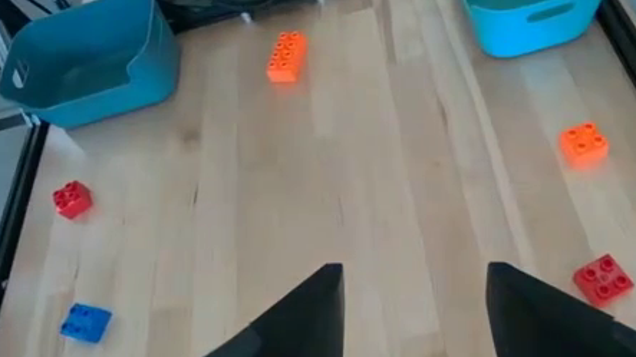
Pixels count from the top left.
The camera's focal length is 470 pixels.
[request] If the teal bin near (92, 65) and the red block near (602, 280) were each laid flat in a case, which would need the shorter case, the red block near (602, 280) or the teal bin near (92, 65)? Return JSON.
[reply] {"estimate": "the red block"}
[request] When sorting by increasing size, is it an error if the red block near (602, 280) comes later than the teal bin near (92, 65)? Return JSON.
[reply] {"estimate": "yes"}
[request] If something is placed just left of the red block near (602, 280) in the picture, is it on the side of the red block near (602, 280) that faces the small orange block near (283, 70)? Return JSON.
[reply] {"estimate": "yes"}
